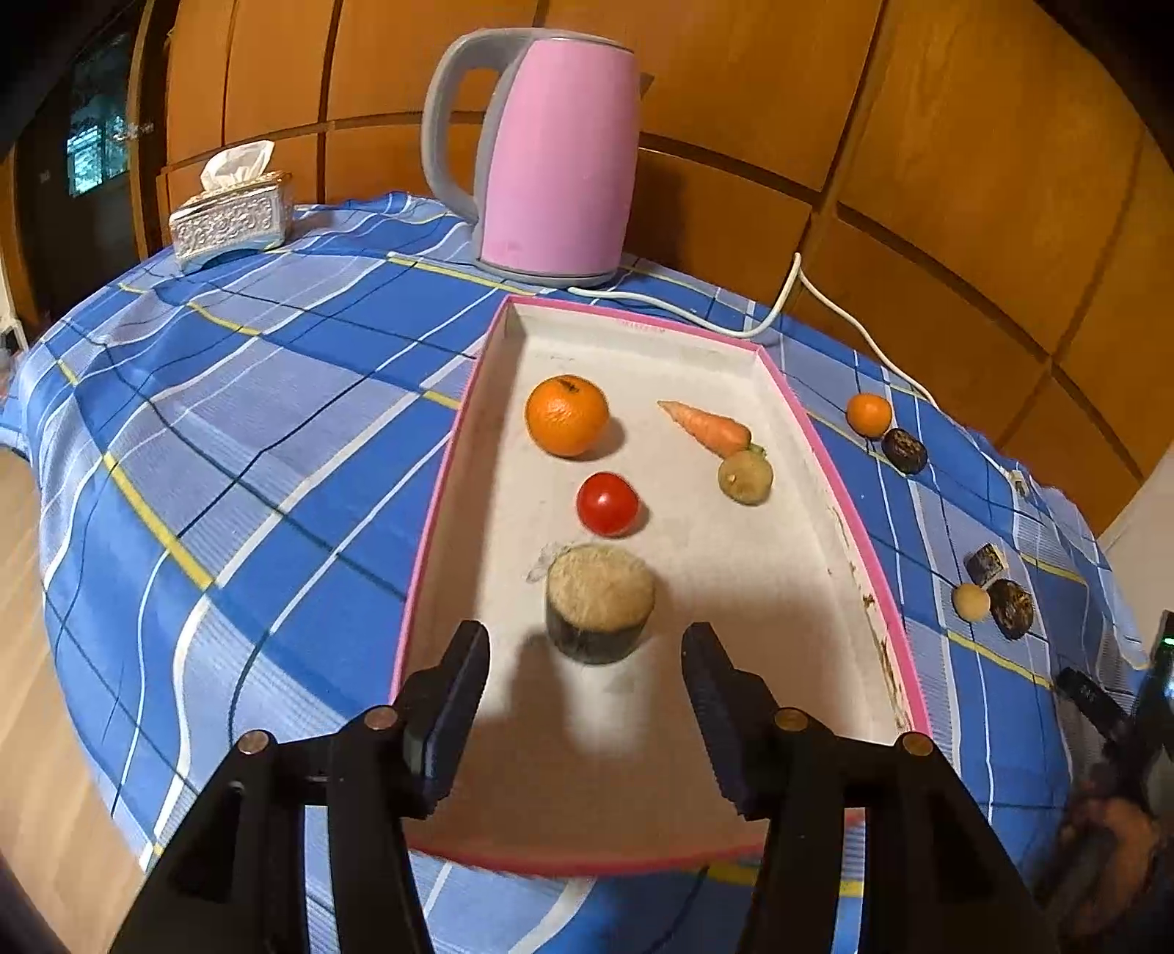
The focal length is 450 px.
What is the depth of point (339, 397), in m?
0.228
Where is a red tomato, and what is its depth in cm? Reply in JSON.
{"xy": [607, 503], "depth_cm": 17.9}
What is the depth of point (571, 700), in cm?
14.4
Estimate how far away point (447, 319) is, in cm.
30.4
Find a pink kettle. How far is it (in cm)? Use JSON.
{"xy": [550, 154], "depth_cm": 27.4}
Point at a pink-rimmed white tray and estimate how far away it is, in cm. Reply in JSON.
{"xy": [844, 506], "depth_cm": 20.2}
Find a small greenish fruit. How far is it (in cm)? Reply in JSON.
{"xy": [745, 477], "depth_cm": 21.2}
